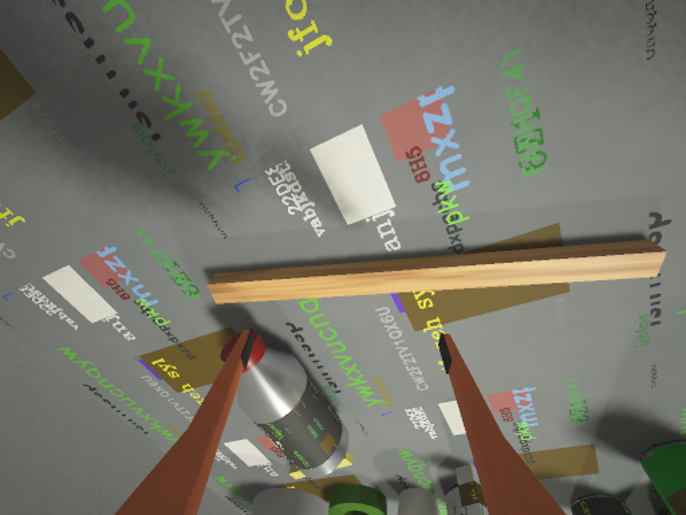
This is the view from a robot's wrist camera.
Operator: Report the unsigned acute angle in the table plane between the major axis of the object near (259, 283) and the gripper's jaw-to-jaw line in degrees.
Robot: 9
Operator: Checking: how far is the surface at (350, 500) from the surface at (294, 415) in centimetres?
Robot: 21
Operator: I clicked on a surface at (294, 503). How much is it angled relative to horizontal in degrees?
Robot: 90
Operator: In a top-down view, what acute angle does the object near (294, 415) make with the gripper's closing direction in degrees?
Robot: 65
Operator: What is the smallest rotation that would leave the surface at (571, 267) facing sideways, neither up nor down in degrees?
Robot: 90
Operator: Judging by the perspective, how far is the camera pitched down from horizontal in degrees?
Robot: 58
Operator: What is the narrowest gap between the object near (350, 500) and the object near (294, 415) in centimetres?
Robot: 13
